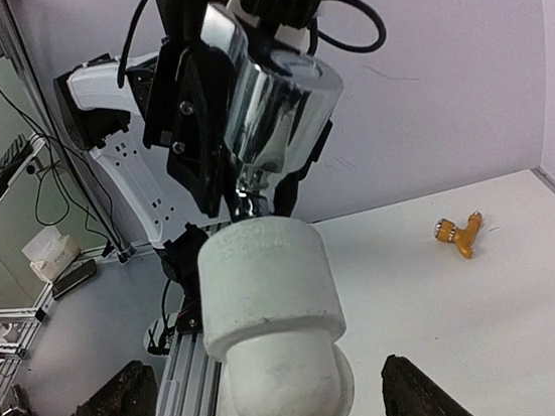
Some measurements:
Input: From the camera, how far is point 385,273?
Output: The camera is 22.7 in from point 385,273.
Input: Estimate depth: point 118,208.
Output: Its depth is about 30.4 in.
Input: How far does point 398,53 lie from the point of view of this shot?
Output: Around 22.6 in.
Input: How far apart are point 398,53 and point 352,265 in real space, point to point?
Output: About 15.8 in.
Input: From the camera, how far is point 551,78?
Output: The depth is 21.8 in.
